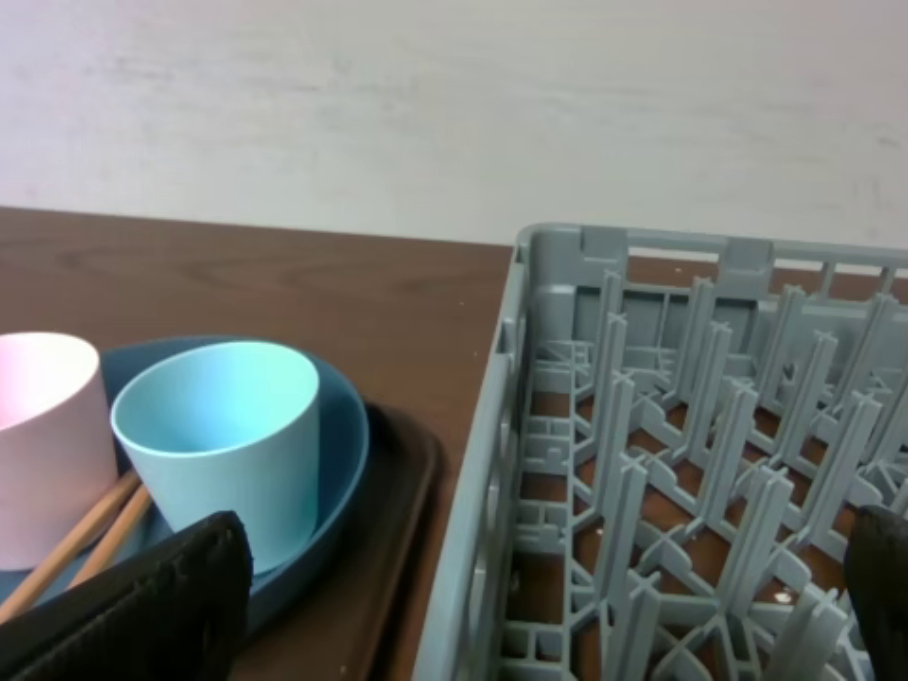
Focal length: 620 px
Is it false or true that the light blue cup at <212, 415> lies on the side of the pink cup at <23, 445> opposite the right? false
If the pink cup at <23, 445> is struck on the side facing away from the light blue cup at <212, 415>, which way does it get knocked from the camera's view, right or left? right
